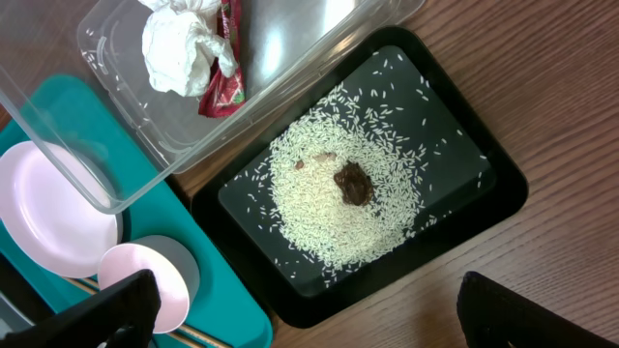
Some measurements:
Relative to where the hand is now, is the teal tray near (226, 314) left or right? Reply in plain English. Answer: Left, as far as I can tell.
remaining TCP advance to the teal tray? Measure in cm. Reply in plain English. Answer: That'd be 22.0 centimetres.
